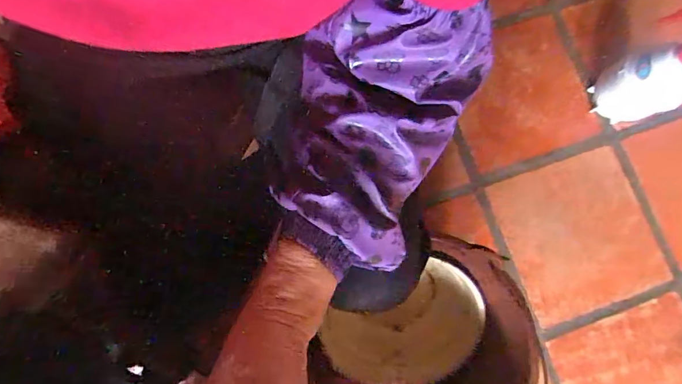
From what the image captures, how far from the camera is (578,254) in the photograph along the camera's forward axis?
90.3 cm

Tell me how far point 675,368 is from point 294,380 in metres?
0.914

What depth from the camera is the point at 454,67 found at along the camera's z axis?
11.64 inches

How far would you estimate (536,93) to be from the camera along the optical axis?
35.71 inches

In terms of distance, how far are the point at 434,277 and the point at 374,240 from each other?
0.511 m

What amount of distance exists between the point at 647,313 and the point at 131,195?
1014 millimetres

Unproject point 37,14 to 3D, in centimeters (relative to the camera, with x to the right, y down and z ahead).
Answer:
(-15.7, -9.1, 21.8)

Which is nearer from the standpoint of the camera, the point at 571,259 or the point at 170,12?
the point at 170,12

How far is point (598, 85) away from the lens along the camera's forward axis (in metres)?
0.845

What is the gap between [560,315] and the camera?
2.641 ft

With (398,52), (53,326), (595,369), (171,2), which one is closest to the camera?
(171,2)

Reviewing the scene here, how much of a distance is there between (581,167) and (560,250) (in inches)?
6.96

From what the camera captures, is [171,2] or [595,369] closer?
[171,2]

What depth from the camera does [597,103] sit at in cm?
84.2

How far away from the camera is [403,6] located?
0.264 m

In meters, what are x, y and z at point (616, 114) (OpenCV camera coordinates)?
(0.527, -0.149, 0.831)

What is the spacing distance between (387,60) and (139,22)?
15.4cm

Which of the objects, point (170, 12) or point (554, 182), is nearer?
point (170, 12)

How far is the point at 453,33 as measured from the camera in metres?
0.269

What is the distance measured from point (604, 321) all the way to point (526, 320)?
13.29 inches

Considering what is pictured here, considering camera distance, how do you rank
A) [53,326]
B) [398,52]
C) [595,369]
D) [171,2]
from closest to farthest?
[171,2] < [398,52] < [53,326] < [595,369]

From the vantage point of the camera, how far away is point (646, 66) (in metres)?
0.715

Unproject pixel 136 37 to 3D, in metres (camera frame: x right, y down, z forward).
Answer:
(-0.116, -0.088, 0.242)
